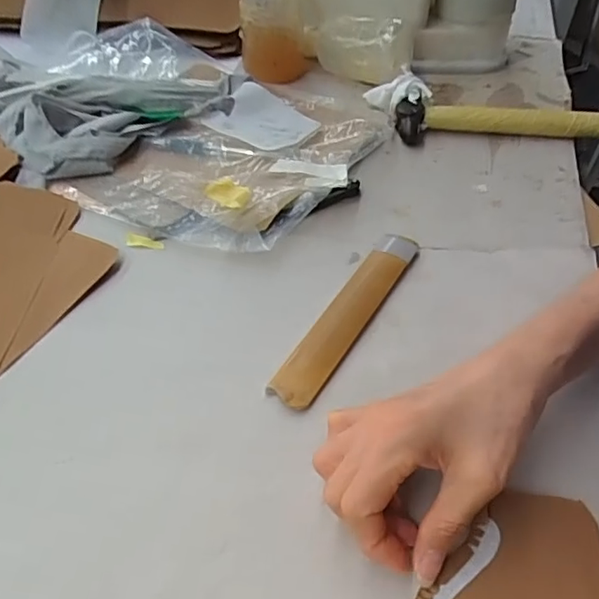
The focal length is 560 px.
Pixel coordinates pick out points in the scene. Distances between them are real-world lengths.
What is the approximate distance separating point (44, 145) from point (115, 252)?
0.462 feet

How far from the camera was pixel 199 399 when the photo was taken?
1.148ft

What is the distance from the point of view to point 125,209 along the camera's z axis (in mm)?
469

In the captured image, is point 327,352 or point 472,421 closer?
point 472,421

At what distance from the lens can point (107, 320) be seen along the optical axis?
396 mm

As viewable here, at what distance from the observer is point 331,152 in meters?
0.491

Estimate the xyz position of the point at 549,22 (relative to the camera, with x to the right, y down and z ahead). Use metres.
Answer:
(0.387, -0.426, 0.859)

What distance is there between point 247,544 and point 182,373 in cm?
11.9

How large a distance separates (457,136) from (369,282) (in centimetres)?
23.4

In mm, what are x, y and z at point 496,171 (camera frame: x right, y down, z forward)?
(183, -118, 514)

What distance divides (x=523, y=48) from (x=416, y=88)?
10.02 inches

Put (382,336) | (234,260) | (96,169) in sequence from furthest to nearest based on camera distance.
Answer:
1. (96,169)
2. (234,260)
3. (382,336)

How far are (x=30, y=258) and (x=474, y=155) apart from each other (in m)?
0.394

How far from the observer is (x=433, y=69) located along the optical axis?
643 mm

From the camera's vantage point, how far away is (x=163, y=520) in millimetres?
297

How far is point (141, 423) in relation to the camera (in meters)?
0.335

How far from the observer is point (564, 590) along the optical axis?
261 millimetres

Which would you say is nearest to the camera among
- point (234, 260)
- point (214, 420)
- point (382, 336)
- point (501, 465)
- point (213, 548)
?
point (501, 465)

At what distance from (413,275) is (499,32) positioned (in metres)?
0.393

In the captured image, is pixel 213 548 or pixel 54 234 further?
pixel 54 234

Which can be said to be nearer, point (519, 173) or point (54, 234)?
point (54, 234)

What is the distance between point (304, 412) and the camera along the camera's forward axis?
0.341 m

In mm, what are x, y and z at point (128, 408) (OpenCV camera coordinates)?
(-101, 66, 342)
